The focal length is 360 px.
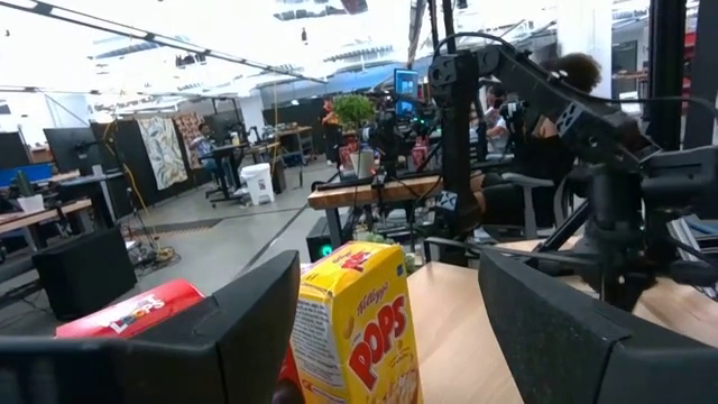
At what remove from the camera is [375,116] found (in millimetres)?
1936

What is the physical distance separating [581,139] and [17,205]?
4042 mm

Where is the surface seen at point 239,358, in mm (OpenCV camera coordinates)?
(-22, 28, 65)

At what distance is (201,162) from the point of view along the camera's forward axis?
560.1cm

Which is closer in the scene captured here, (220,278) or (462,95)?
(462,95)

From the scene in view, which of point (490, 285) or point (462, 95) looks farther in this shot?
point (462, 95)

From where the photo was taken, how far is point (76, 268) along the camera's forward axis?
273.0cm

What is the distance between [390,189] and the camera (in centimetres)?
172.3

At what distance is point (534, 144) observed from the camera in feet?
5.777

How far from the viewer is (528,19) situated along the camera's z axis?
4.621 m

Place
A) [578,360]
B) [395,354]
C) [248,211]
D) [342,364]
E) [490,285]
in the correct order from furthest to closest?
[248,211] → [395,354] → [342,364] → [490,285] → [578,360]

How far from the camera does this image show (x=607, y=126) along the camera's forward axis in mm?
419

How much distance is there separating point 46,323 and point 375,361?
3539 millimetres

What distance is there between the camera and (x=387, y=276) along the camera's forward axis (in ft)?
0.723

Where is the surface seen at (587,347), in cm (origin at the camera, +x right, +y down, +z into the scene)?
(4.0, 2.5, 6.3)

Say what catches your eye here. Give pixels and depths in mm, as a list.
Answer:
- yellow box (359, 326): 199 mm

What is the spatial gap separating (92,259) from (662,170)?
11.550 feet

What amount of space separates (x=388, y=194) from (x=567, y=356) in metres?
1.664
